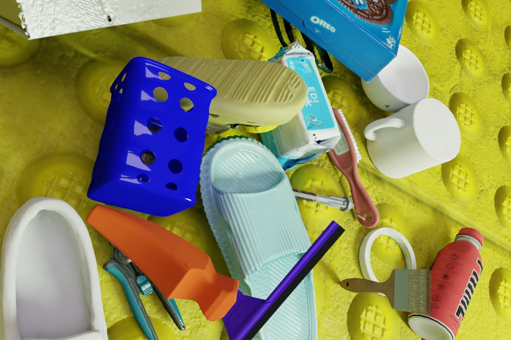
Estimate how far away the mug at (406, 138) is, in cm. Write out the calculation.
Opposite edges: (371, 160), (456, 120)
True size ≈ 13.3 cm
Size in pixels = sqrt((456 - 371)^2 + (160 - 120)^2) = 94 px
Focal length ≈ 460 px
Depth = focal length * true size / size in pixels = 460 * 13.3 / 94 = 65.1 cm
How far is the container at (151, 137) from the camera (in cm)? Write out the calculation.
Opposite edges: (171, 67), (137, 212)
True size ≈ 13.6 cm
Size in pixels = sqrt((171 - 137)^2 + (212 - 67)^2) = 149 px
Depth = focal length * true size / size in pixels = 460 * 13.6 / 149 = 42.0 cm
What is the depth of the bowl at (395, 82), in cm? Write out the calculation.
Opposite edges: (373, 103), (420, 61)
True size ≈ 9.5 cm
Size in pixels = sqrt((420 - 373)^2 + (103 - 61)^2) = 63 px
Depth = focal length * true size / size in pixels = 460 * 9.5 / 63 = 69.4 cm
